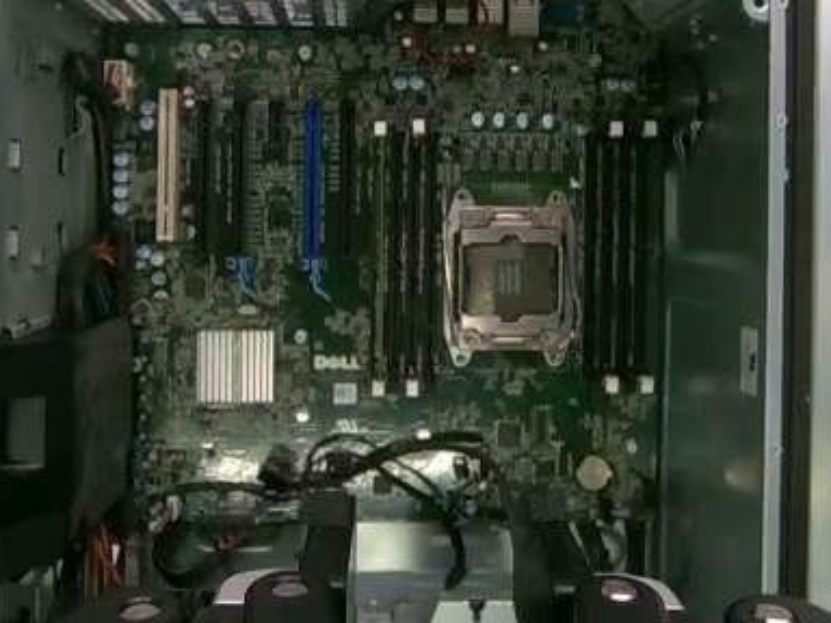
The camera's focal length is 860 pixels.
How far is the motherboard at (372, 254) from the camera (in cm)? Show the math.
True size ~ 29.1 cm
Edge pixels: (134, 256), (634, 252)
Apparent size = sqrt((634 - 134)**2 + (256 - 252)**2) = 500 px
Depth = focal length * true size / apparent size = 860 * 29.1 / 500 = 50.1 cm
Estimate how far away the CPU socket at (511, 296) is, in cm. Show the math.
True size ~ 8.3 cm
Edge pixels: (511, 206), (511, 349)
Apparent size = 349 - 206 = 143 px
Depth = focal length * true size / apparent size = 860 * 8.3 / 143 = 49.9 cm
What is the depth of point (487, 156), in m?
0.498
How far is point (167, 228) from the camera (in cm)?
48.1
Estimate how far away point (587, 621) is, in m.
0.090
